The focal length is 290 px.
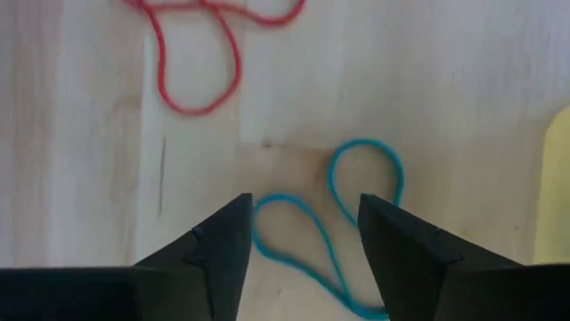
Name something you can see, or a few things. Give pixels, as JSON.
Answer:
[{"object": "blue rubber band", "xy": [349, 215]}]

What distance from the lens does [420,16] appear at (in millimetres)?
117

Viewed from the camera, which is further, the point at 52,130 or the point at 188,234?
the point at 52,130

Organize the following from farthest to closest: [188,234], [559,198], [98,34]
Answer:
[98,34], [559,198], [188,234]

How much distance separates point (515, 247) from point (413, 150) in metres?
0.055

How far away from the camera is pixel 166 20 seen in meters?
0.129

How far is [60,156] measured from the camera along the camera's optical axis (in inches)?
5.34

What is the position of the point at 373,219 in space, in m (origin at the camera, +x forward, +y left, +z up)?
(0.092, -0.029, -0.019)

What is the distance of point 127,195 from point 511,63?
6.74 inches

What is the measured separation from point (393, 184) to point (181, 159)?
0.092m

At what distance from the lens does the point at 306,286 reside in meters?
0.123

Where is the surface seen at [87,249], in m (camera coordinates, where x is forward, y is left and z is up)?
(0.135, 0.092, -0.042)

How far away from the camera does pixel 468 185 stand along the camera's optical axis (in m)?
0.115

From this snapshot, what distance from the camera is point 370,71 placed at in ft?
0.392

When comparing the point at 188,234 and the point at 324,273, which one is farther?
the point at 324,273

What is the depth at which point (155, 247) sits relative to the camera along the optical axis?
5.15 inches

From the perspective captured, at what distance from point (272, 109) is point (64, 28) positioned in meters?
0.107

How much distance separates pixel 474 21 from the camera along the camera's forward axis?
0.115m
